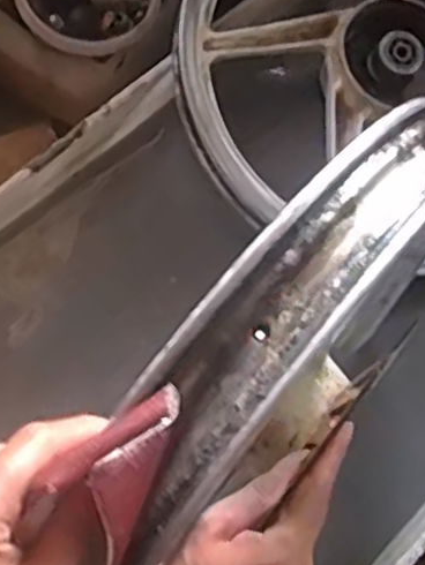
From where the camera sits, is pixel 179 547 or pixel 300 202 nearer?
pixel 300 202

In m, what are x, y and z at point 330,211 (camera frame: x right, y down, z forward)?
(0.056, -0.034, 0.363)

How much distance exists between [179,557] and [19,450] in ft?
0.529

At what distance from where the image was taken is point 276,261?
1.138 ft

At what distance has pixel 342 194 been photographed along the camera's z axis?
14.54 inches

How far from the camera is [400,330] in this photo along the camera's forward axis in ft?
2.490

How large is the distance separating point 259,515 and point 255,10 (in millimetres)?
569

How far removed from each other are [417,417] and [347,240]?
1.372 feet

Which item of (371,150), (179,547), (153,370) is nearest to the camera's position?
(153,370)

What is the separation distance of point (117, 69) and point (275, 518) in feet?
1.712

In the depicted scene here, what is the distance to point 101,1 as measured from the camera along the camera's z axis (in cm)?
80.1

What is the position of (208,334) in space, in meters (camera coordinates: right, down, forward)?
(-0.002, 0.022, 0.337)

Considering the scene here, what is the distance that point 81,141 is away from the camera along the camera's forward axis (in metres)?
0.770

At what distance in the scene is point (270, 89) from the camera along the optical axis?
874 mm

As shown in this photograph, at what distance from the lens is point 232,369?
1.124ft

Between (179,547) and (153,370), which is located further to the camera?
(179,547)

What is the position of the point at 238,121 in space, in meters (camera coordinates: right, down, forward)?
(0.030, -0.185, 0.878)

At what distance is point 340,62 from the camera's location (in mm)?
773

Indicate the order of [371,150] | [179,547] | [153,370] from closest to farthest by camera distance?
[153,370] → [371,150] → [179,547]

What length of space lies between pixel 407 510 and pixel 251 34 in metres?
0.479

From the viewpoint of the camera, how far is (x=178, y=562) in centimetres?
44.2

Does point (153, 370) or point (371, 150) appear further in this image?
point (371, 150)
